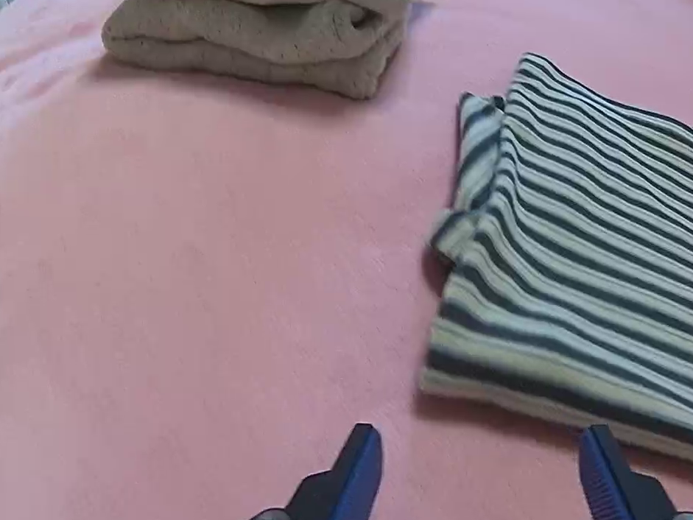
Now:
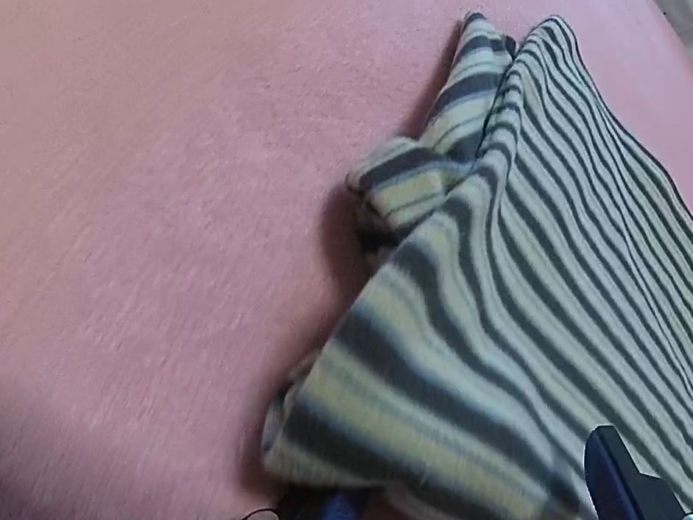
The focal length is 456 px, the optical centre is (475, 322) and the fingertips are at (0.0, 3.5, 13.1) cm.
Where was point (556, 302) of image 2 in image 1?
[591, 267]
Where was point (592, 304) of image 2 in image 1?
[630, 252]
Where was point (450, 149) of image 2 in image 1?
[471, 204]
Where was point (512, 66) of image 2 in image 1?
[502, 121]
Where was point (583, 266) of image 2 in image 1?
[612, 229]
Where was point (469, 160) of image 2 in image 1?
[483, 204]
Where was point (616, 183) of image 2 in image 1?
[627, 153]
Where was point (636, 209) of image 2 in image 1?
[657, 163]
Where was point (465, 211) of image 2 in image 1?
[485, 236]
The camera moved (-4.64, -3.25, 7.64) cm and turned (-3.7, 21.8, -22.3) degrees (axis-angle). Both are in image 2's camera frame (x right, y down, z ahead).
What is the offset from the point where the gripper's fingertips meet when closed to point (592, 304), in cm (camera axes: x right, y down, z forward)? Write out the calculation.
In image 1: (630, 252)
Lens distortion: small
With the camera's turn undone = (630, 252) rotated by (3.7, -21.8, 22.3) degrees = (475, 256)
Disparity in x = 475 - 592 = -117 px
Pixels from centre = 475 - 475 = 0 px
Depth = (focal length × move right - pixels from centre × move ahead) / disparity = (456 × (-4.64) - 0 × 7.64) / (-117) = (-2115.84 - 0) / (-117) = -2115.84 / (-117) = 18.1 cm
Right of the camera ≈ 4.8 cm
Down from the camera ≈ -0.7 cm
Offset = (right, down, depth) - fingertips = (4.8, -0.7, 18.1) - (0.0, 3.5, 13.1) = (4.8, -4.2, 5.0) cm
Between the fingers? no
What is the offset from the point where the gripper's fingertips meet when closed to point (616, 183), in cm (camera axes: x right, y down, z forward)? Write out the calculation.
In image 1: (627, 153)
Lens distortion: too large to triangulate
Depth ≈ 25.2 cm
Right of the camera ≈ 8.3 cm
Down from the camera ≈ -8.2 cm
Offset = (right, down, depth) - fingertips = (8.3, -8.2, 25.2) - (0.0, 3.5, 13.1) = (8.3, -11.7, 12.1) cm
Between the fingers? no
